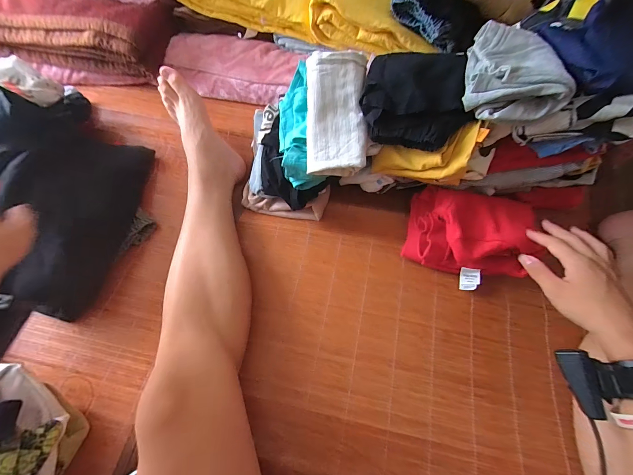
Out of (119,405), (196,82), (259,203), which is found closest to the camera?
(119,405)

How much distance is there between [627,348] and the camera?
30.8 cm

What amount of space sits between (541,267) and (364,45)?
22.60 inches

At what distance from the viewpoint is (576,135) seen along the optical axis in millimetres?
397

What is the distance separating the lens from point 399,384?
446 mm

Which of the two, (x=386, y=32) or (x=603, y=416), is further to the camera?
(x=386, y=32)

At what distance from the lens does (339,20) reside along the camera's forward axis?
632 mm

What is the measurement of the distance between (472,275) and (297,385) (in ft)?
1.129

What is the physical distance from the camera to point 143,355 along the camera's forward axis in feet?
1.522

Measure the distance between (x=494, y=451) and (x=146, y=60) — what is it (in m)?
0.994

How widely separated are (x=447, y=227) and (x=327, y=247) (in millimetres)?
209

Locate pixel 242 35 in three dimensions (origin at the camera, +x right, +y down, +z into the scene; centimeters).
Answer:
(-17.9, -48.7, 70.8)

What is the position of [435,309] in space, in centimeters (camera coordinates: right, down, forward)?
(20.3, 12.4, 50.0)

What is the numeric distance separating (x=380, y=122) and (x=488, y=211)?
24.1 centimetres

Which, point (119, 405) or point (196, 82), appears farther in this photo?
point (196, 82)

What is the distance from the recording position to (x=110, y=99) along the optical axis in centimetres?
72.5

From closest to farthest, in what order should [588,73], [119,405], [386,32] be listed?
[588,73] < [119,405] < [386,32]

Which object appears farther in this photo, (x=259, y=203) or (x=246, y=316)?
(x=259, y=203)

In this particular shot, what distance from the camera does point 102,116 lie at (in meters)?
0.698

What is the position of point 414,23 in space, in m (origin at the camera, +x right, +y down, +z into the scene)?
(0.212, -0.462, 0.632)

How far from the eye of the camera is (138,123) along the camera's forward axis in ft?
2.266

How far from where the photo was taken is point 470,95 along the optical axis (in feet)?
1.259

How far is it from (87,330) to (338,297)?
0.416 metres
